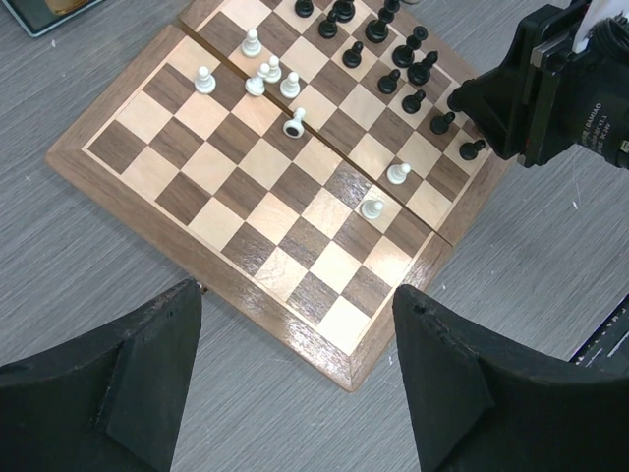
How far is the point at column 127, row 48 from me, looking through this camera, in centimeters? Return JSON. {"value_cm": 35}
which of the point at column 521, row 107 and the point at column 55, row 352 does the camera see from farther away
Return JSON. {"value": "point at column 521, row 107"}
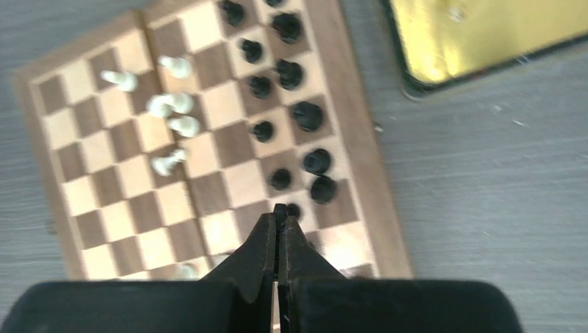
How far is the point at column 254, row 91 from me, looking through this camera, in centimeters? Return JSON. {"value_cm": 25}
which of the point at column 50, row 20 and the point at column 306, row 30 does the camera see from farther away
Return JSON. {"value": "point at column 50, row 20"}
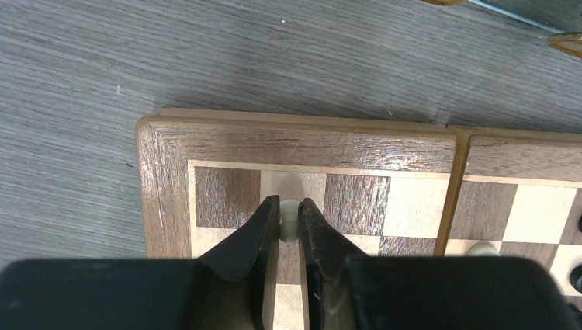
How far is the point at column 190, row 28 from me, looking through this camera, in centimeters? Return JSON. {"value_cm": 16}
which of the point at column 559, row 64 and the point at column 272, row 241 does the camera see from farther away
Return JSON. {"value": "point at column 559, row 64"}
